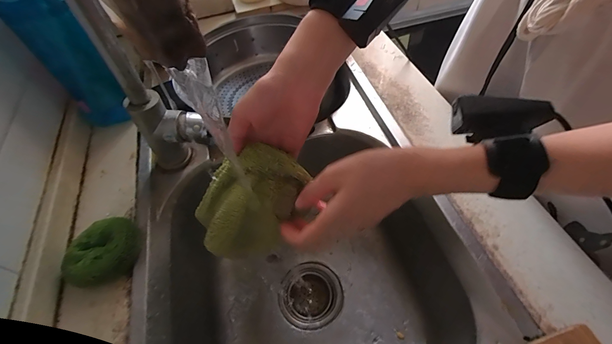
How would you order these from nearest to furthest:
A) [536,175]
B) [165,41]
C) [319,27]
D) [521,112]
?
[165,41], [536,175], [521,112], [319,27]

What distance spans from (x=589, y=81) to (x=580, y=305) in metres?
0.225

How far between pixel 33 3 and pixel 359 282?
59.7 centimetres

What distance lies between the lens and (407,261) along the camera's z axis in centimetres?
47.5

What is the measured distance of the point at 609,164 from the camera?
0.672ft

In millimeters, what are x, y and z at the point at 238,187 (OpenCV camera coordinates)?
(-69, 16, 311)

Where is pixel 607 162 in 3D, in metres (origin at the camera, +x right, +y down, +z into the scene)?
(0.206, -0.007, 0.206)

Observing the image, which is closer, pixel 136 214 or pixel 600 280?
pixel 600 280

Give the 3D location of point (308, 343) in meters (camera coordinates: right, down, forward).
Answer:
(0.003, 0.265, 0.467)

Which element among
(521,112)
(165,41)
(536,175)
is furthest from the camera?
(521,112)

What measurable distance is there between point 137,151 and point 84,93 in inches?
4.46

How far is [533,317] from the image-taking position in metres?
0.306

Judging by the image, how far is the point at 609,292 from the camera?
316 millimetres

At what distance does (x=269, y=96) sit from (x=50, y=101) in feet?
1.242

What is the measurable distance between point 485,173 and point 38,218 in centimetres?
47.3

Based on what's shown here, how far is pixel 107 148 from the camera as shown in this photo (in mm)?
482

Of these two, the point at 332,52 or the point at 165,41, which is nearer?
the point at 165,41

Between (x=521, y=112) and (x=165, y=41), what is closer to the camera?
(x=165, y=41)

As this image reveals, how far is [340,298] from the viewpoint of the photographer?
19.95 inches

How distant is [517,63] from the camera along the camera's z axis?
0.384 meters

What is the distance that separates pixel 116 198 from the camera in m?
0.421

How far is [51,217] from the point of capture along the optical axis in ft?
1.189

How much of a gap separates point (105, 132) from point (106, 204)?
160mm
